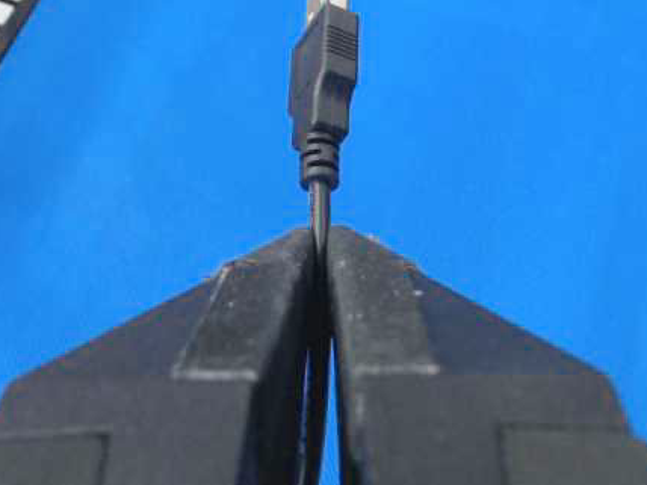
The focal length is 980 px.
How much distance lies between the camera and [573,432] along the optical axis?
0.269ft

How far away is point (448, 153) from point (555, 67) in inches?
1.91

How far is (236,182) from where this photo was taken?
0.943ft

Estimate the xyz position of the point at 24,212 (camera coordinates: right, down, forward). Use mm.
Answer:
(-85, -9, 280)

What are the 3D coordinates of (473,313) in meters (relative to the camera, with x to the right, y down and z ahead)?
(0.017, 0.008, 0.113)

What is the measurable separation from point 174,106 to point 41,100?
1.59 inches

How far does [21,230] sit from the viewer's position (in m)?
0.277

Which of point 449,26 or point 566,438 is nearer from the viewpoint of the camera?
point 566,438

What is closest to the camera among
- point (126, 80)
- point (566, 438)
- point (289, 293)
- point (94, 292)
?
point (566, 438)

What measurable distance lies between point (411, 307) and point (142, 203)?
0.182 meters

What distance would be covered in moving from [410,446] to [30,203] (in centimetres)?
22.2

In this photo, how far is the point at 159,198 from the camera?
0.932ft

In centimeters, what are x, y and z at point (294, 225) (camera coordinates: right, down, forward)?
(-0.8, -0.5, 28.1)

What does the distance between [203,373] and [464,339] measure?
28mm

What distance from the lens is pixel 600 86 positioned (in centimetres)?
30.6

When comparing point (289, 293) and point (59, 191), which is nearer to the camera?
point (289, 293)

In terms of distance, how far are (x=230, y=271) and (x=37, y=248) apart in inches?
6.49

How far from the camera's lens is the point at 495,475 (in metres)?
0.079

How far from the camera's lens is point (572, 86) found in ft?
1.004

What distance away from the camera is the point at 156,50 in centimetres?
30.8

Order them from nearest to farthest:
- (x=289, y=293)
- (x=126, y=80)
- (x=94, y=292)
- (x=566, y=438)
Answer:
(x=566, y=438), (x=289, y=293), (x=94, y=292), (x=126, y=80)

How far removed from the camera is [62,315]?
0.874ft
